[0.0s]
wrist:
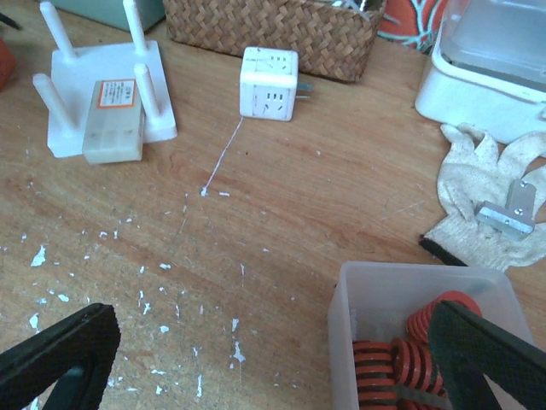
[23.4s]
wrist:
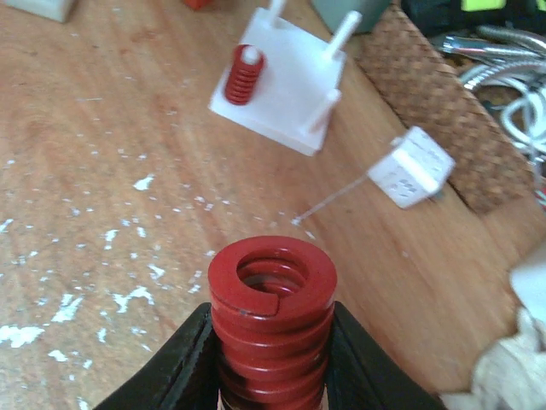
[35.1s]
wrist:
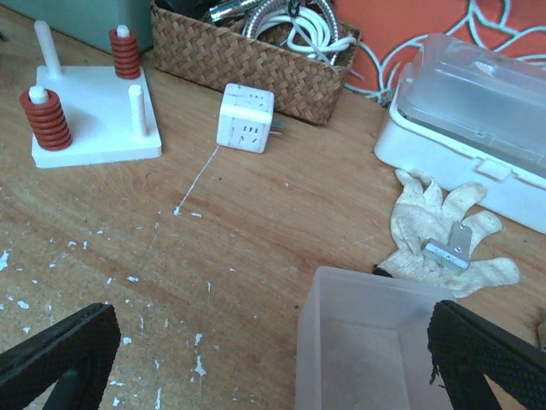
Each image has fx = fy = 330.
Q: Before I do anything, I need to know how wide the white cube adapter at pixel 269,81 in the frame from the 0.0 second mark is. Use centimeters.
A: 5.8
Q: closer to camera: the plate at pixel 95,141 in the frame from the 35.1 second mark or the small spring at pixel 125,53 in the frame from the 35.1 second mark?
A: plate
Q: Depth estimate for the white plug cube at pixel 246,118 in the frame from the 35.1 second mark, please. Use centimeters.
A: 35.8
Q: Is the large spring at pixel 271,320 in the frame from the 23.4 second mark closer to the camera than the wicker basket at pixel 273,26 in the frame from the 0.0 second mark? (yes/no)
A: Yes.
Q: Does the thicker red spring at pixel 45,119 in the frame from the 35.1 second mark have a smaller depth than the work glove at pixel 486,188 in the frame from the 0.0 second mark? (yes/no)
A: Yes.
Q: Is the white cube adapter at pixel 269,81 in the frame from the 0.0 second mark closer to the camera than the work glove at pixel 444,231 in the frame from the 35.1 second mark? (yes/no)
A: Yes.
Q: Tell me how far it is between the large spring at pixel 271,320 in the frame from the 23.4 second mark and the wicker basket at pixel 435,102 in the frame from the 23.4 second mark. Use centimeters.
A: 38.2
